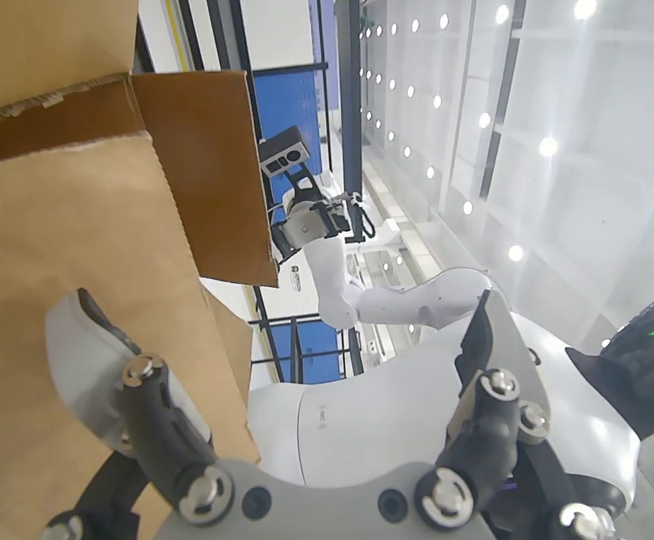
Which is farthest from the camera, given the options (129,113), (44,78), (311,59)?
(311,59)

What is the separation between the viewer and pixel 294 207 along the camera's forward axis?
0.447m

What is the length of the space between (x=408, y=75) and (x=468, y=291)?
6187 millimetres

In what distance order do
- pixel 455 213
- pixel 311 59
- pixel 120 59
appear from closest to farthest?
pixel 120 59 → pixel 311 59 → pixel 455 213

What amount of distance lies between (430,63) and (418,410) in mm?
6085

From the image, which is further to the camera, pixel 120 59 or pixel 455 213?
pixel 455 213

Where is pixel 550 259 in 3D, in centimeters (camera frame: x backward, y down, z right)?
(-404.5, -14.0, 287.5)

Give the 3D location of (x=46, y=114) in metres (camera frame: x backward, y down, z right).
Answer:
(-0.283, -0.145, -0.261)

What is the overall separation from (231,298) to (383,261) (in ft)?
10.898

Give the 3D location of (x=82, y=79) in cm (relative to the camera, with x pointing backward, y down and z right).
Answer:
(-20.2, -12.6, -16.1)

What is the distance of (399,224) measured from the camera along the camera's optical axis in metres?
6.097

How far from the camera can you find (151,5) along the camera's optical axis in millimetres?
2111

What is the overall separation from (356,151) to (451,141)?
4.764 metres

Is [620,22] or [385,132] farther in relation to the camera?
[385,132]

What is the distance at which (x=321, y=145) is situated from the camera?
2.948m

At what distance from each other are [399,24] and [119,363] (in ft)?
23.241

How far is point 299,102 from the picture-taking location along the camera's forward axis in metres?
2.693

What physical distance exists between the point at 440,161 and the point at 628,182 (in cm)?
275.3

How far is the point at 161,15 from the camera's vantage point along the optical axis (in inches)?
88.05

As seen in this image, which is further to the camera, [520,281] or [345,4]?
[520,281]

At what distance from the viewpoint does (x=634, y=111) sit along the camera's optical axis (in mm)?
2984

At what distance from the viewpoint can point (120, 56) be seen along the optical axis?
0.241 metres

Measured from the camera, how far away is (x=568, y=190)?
3770mm
